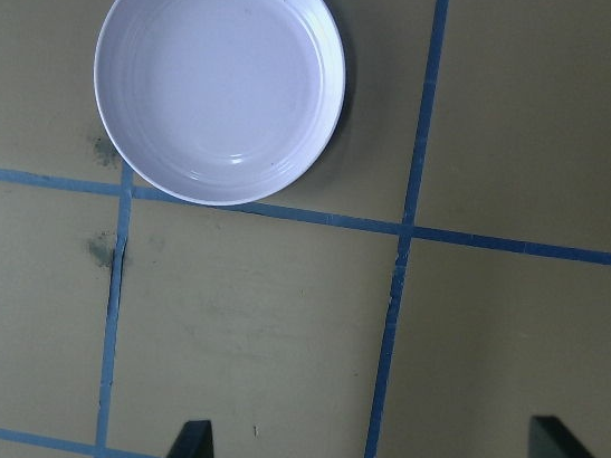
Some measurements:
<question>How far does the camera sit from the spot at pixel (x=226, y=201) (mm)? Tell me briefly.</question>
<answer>Depth: 418mm.</answer>
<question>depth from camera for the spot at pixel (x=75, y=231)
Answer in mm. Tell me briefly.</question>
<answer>462mm from the camera.</answer>
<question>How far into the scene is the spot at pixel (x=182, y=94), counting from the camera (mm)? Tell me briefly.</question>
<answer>Estimated at 437mm.</answer>
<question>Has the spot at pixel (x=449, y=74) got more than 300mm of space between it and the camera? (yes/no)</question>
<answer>yes</answer>
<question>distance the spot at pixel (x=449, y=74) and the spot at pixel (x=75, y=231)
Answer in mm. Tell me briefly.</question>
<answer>Looks like 346mm.</answer>
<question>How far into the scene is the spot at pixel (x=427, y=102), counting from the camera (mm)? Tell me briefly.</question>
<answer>419mm.</answer>
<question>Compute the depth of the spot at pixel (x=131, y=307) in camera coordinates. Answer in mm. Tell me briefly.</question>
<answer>Maybe 462mm.</answer>
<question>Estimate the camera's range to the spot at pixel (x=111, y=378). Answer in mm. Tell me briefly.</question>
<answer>Looks like 469mm.</answer>
